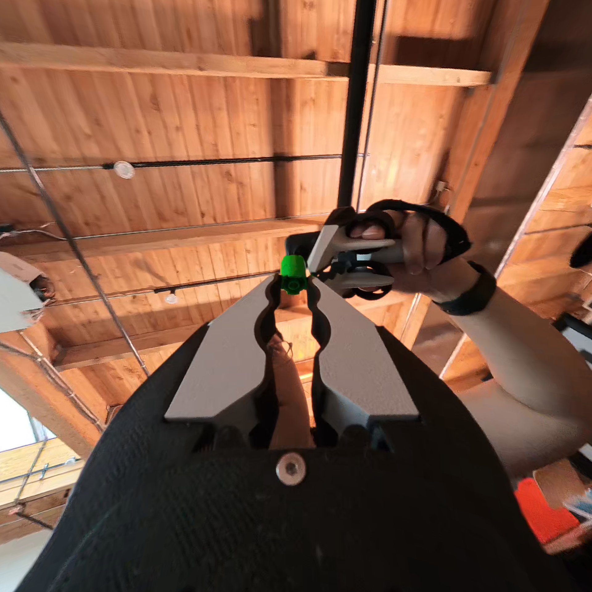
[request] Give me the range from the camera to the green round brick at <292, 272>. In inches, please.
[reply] 5.6 in
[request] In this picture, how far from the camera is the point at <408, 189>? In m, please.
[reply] 2.986 m
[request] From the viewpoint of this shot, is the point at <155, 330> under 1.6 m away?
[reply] no
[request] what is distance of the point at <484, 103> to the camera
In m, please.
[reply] 2.423 m
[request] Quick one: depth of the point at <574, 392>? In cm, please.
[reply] 26.2 cm
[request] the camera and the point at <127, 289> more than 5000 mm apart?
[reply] no
